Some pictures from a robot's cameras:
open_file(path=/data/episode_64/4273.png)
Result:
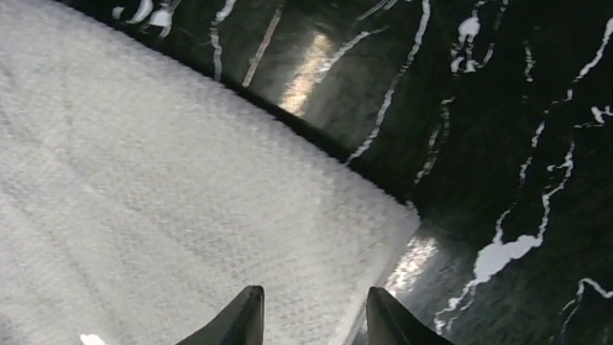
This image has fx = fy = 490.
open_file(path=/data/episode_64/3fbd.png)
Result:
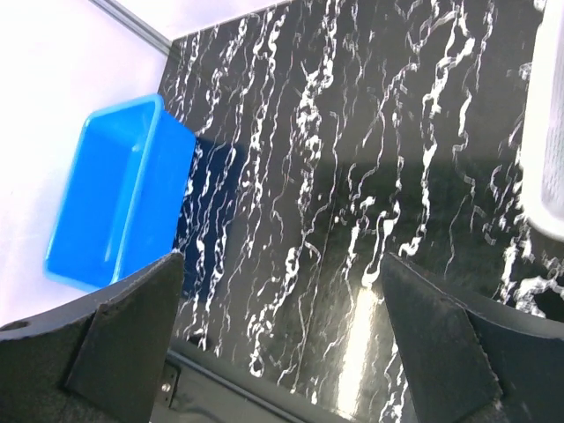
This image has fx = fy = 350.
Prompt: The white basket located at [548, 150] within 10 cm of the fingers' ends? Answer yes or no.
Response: no

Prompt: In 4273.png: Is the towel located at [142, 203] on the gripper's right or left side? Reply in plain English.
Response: The lateral correction needed for the towel located at [142, 203] is to the left.

